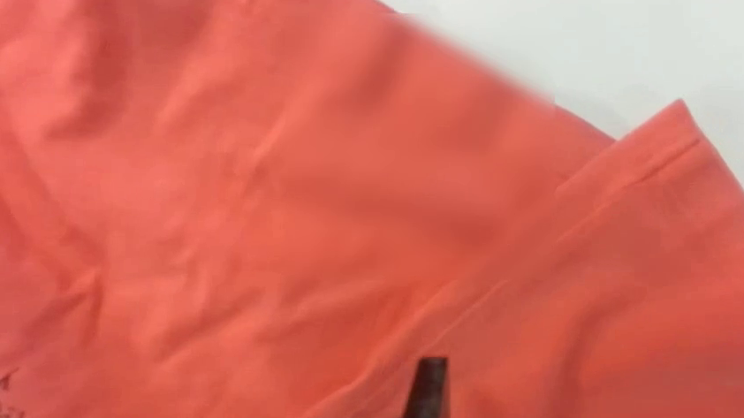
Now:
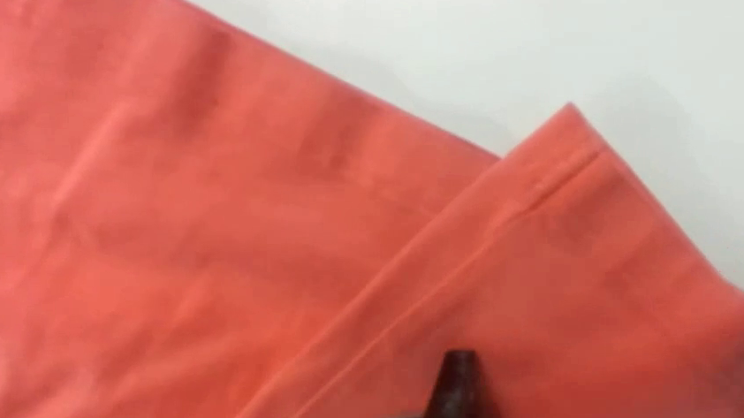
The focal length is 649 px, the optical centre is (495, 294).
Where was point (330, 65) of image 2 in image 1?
[483, 57]
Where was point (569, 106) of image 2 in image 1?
[678, 101]
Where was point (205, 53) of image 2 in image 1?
[387, 42]
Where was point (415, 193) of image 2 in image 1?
[546, 161]
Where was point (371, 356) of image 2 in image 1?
[503, 290]
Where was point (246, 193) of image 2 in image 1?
[411, 156]
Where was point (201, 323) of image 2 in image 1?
[365, 259]
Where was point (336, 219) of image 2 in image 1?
[481, 180]
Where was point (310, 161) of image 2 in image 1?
[465, 132]
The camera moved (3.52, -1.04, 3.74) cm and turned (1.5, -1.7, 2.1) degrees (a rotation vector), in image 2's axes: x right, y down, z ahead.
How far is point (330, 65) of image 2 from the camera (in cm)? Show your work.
Same point in image 1: (483, 57)
Lens distortion: small
Without the rotation = (483, 57) rotated by (-1.5, 1.7, -2.1) degrees = (494, 76)
Parallax in x = 494 - 330 = 164 px
Pixels from centre = 494 - 495 = -1 px
Depth = (focal length * move right - pixels from centre * move ahead) / parallax = (649 * 3.52 - (-1) * 3.74) / 164 = (2284.48 - (-3.74)) / 164 = 2288.22 / 164 = 14.0 cm
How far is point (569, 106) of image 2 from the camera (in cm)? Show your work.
Same point in image 1: (678, 101)
Lens distortion: small
Without the rotation = (678, 101) rotated by (-1.5, 1.7, -2.1) degrees = (691, 111)
Parallax in x = 691 - 569 = 122 px
Pixels from centre = 691 - 495 = 196 px
Depth = (focal length * move right - pixels from centre * move ahead) / parallax = (649 * 3.52 - 196 * 3.74) / 122 = (2284.48 - 733.04) / 122 = 1551.44 / 122 = 12.7 cm
